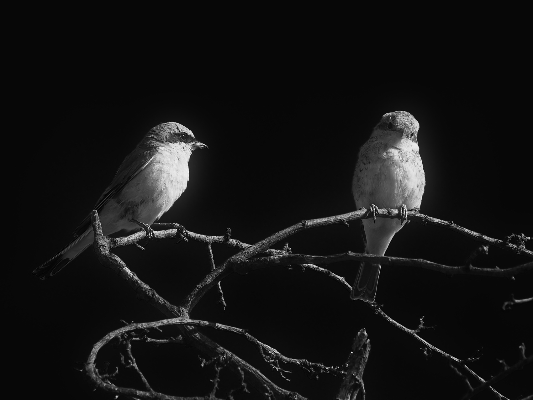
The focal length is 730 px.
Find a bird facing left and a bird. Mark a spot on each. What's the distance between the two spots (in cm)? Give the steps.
Bird facing left: at (137, 191), depth ≈ 58.2 cm
Bird: at (385, 189), depth ≈ 55.7 cm
Difference in the image plane ≈ 19.5 cm
Depth difference = 58.2 - 55.7 = 2.5 cm
Straight-line distance = √(difference in the image plane² + depth difference²) = √(19.5² + 2.5²) = 19.7 cm
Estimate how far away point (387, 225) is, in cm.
59.2
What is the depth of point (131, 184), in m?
0.59
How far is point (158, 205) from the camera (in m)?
0.58
